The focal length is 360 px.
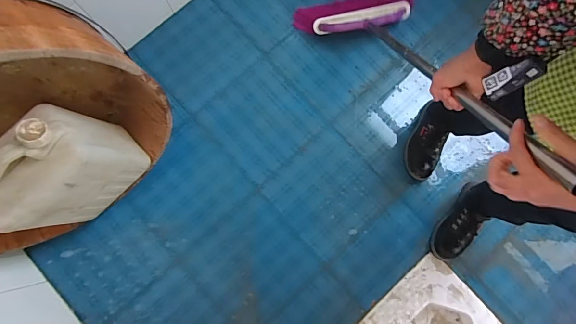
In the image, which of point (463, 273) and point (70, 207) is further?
point (463, 273)

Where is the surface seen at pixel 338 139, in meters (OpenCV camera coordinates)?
(0.150, -0.066, 1.069)

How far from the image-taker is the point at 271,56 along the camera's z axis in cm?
110.4

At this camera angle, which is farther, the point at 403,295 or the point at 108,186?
the point at 403,295

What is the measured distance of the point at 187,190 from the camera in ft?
3.46

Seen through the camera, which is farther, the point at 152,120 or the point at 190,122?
the point at 190,122

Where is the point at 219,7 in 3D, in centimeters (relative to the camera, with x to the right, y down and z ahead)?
(-21.4, -48.7, 113.6)

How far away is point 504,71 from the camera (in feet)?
1.48

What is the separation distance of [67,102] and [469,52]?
0.88 meters

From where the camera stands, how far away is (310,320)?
991 mm

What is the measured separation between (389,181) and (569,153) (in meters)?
0.70

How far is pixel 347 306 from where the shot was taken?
98.4 cm

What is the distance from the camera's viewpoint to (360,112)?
1083mm

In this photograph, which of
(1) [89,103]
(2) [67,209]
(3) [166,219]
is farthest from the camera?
(3) [166,219]

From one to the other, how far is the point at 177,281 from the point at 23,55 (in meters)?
0.67

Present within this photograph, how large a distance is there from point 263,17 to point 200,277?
2.633ft

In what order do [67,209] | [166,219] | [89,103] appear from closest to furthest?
[67,209], [89,103], [166,219]

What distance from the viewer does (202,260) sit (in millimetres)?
1015

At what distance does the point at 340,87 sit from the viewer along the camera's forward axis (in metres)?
1.09

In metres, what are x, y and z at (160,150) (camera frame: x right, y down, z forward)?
(-0.340, -0.031, 0.975)

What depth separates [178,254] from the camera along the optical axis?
1025 mm

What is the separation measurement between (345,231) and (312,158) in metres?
0.23

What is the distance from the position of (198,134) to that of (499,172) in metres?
0.84
